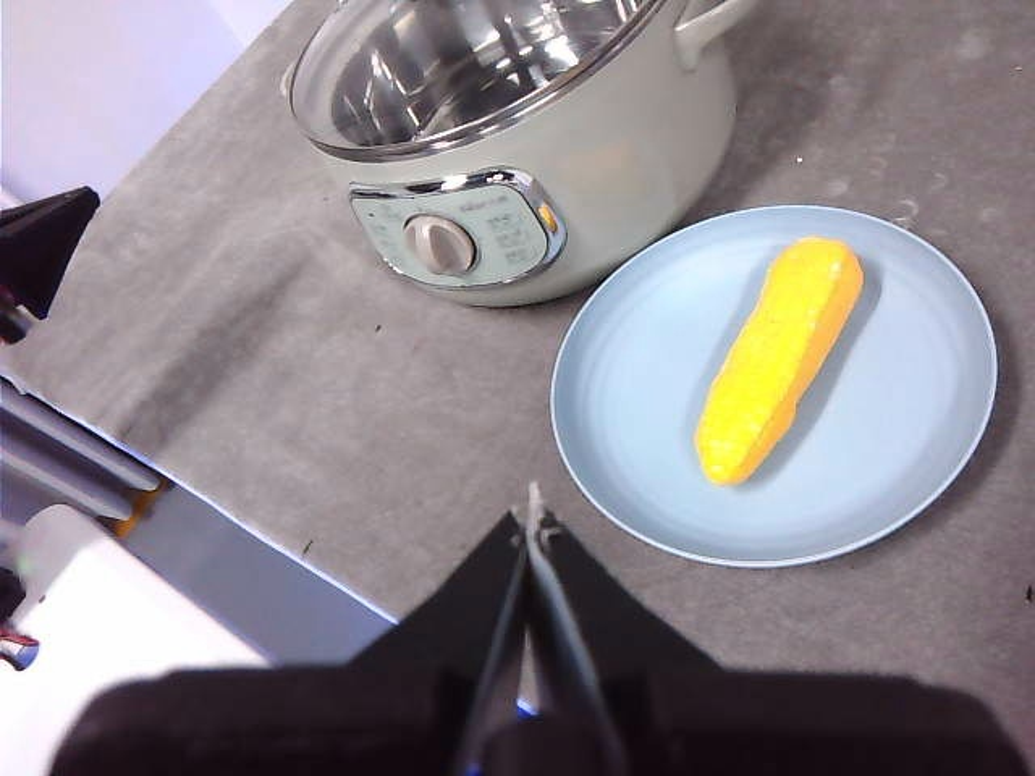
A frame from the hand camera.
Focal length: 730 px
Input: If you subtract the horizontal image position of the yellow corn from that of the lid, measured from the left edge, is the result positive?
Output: no
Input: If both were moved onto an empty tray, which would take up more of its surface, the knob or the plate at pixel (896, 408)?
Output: the plate
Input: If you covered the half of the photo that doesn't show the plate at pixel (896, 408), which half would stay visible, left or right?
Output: right
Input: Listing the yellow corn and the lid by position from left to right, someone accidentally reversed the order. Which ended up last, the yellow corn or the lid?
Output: the lid
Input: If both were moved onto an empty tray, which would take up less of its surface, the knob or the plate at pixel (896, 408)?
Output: the knob
